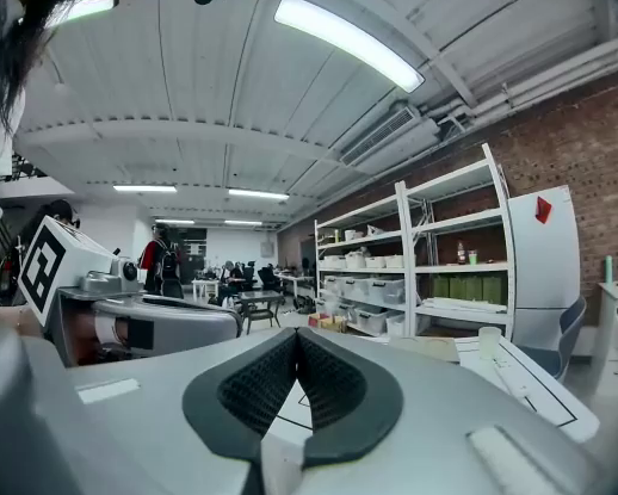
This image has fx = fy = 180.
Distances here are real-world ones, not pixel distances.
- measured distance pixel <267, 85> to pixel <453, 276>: 9 ft.
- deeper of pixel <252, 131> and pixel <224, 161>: Pixel <224, 161>.
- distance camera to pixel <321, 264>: 11 ft.
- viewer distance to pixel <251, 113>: 6 ft.
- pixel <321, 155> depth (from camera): 8 ft.
